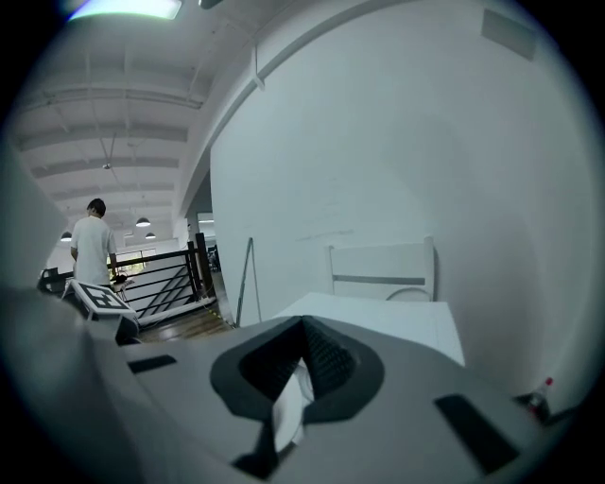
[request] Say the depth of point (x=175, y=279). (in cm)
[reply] I'd estimate 236.7 cm.
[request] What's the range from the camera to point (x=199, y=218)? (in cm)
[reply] I'd say 421.2 cm.
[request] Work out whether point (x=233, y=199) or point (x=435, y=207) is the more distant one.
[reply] Probably point (x=233, y=199).
